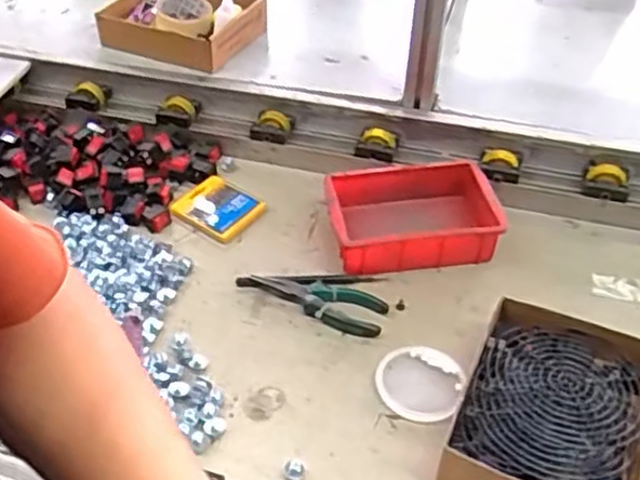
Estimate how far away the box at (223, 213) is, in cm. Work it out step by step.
Edges: (169, 210), (266, 205)
Actual size across the line of sight ~ 12.5 cm
Apparent size = sqrt((266 - 169)**2 + (210 - 205)**2) = 97 px
Focal length ~ 740 px
Distance = focal length * actual size / apparent size = 740 * 12.5 / 97 = 95.4 cm
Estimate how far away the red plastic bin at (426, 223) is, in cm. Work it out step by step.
Edges: (330, 226), (504, 209)
Actual size across the line of sight ~ 21.4 cm
Apparent size = sqrt((504 - 330)**2 + (226 - 209)**2) = 175 px
Distance = focal length * actual size / apparent size = 740 * 21.4 / 175 = 90.5 cm
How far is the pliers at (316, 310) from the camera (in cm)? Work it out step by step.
Edges: (244, 276), (379, 335)
Actual size across the line of sight ~ 16.8 cm
Apparent size = sqrt((379 - 244)**2 + (335 - 276)**2) = 147 px
Distance = focal length * actual size / apparent size = 740 * 16.8 / 147 = 84.6 cm
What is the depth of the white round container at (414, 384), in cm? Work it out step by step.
Edges: (373, 381), (466, 381)
Actual size across the line of sight ~ 9.4 cm
Apparent size = 466 - 373 = 93 px
Distance = focal length * actual size / apparent size = 740 * 9.4 / 93 = 74.8 cm
